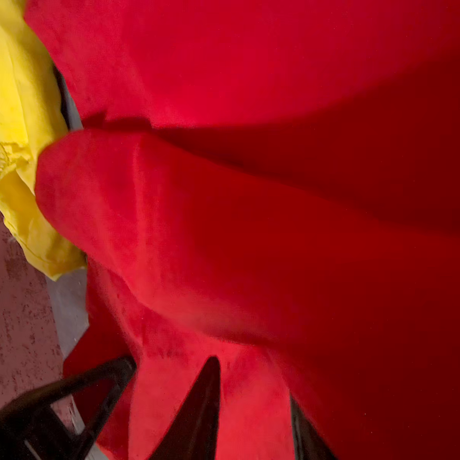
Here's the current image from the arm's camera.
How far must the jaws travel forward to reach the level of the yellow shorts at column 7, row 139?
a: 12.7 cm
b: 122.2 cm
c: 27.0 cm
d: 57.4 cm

c

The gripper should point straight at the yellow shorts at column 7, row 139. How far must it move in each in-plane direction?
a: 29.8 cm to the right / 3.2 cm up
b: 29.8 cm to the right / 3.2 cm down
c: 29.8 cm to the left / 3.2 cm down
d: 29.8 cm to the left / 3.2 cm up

d

